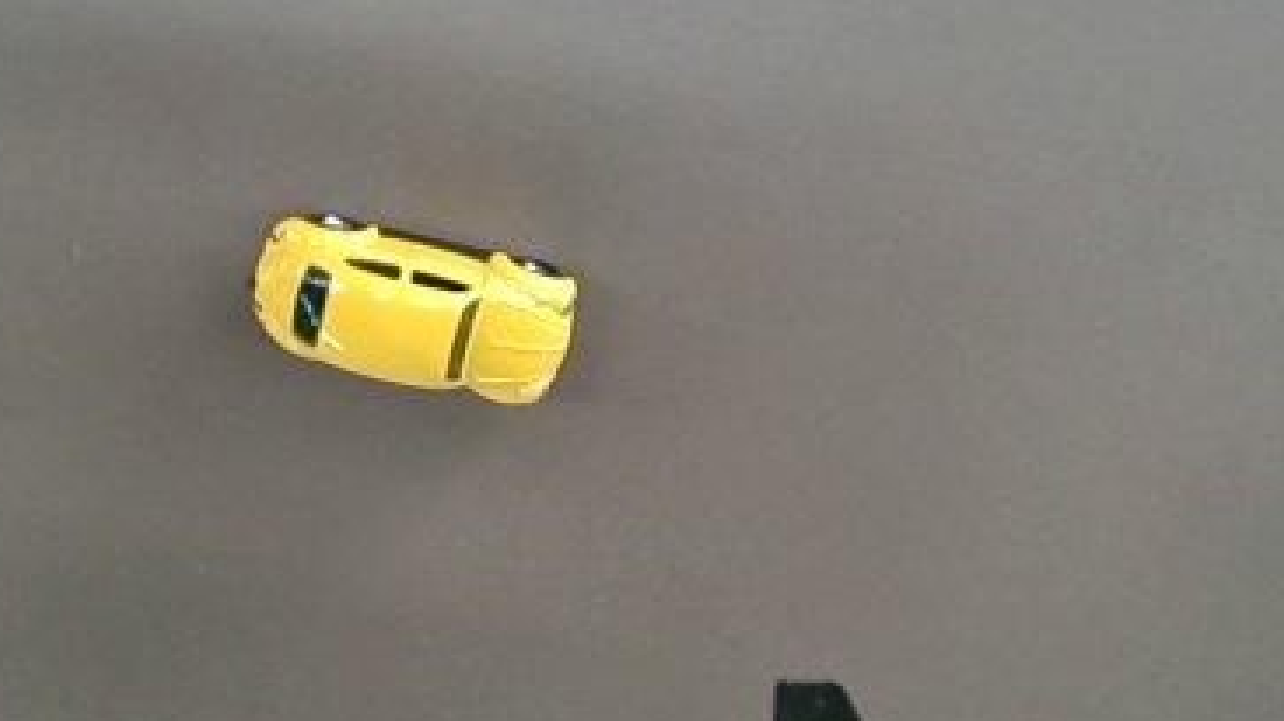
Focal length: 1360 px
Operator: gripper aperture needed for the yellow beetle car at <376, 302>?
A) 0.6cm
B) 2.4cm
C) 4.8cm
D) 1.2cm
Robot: C
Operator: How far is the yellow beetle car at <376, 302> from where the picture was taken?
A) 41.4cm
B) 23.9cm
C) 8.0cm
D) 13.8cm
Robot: A
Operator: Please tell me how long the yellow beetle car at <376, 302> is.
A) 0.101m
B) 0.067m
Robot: A
